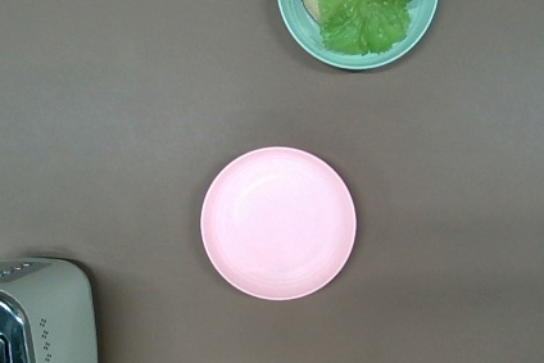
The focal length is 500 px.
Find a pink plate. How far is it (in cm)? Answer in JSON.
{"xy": [279, 223], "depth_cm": 65.6}
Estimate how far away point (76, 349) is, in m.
0.608
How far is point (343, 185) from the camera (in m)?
0.627
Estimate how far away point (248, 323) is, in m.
0.676
